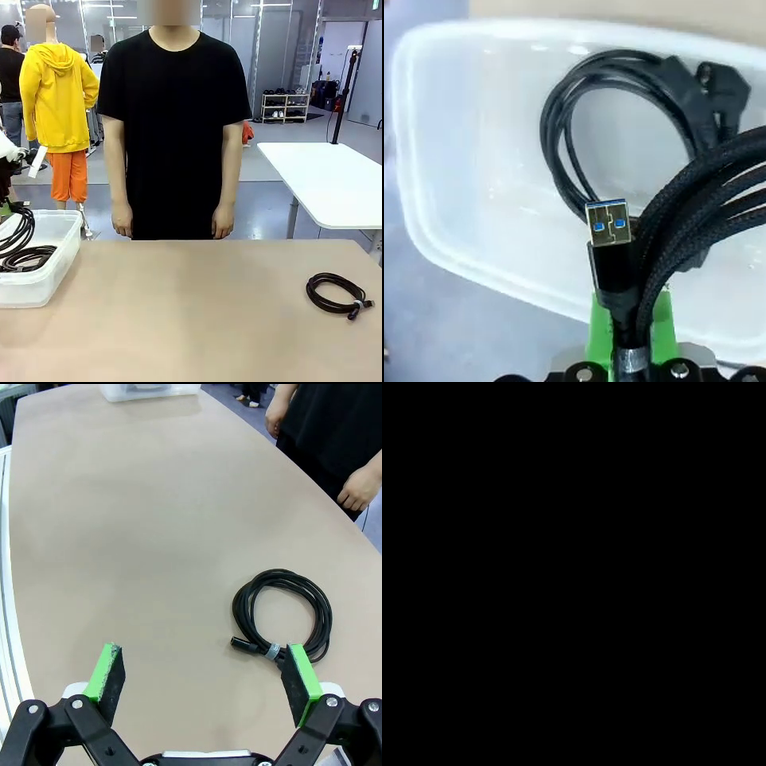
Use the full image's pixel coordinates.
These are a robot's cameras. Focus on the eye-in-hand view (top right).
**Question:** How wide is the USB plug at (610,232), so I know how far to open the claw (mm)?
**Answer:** 11 mm

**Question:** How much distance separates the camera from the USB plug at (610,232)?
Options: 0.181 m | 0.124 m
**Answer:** 0.124 m

